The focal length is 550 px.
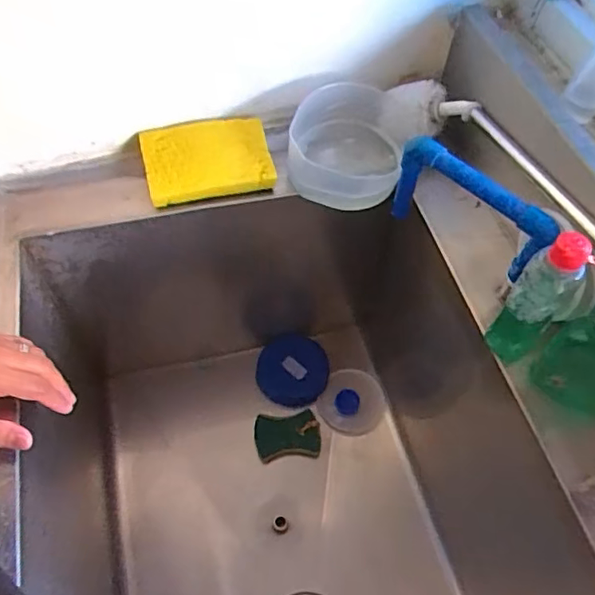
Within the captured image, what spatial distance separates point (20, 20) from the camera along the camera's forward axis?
0.853 m

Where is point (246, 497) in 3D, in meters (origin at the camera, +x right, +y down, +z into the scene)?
(-0.078, 0.307, 0.843)

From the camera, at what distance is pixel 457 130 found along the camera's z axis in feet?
2.179

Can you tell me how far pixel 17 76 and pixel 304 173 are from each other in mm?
603

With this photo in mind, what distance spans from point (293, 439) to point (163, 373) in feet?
0.793

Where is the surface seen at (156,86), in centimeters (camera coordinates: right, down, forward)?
(-21.7, -32.5, 84.7)

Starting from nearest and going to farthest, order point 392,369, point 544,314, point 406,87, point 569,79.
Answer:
point 544,314, point 569,79, point 406,87, point 392,369

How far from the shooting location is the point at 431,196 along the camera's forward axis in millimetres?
705

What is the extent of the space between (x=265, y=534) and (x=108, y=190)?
538 millimetres

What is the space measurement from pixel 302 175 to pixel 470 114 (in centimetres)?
21.0

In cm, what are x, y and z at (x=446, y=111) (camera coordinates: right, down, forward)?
(18.1, -22.6, 66.8)

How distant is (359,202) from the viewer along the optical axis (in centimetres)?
64.6

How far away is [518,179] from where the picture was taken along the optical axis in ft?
1.970

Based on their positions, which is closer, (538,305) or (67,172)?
(538,305)

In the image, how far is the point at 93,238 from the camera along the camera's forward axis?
63.6 centimetres

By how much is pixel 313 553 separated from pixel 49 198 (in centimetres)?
61.0

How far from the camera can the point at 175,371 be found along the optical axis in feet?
3.032

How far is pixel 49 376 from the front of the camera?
0.509 metres

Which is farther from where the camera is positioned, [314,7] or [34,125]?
[34,125]

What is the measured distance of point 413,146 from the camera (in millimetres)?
563

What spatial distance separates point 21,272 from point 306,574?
56.7 cm

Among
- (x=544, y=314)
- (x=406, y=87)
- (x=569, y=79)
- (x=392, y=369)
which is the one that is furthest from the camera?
(x=392, y=369)

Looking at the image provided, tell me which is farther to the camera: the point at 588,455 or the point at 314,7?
the point at 314,7
